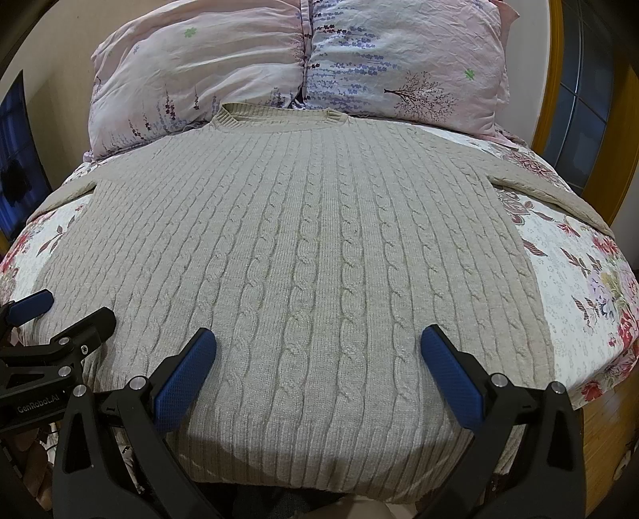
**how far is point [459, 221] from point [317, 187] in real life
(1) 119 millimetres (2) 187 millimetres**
(1)

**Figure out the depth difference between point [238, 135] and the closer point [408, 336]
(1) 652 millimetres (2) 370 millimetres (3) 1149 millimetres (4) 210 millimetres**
(4)

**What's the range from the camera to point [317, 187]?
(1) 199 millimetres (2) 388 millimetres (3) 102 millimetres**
(1)

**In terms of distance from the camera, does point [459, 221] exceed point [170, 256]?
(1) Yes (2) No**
(1)

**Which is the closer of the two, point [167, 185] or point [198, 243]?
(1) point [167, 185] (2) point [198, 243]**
(2)

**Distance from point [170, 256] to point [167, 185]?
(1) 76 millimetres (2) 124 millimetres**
(2)

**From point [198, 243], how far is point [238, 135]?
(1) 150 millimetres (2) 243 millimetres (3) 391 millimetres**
(2)

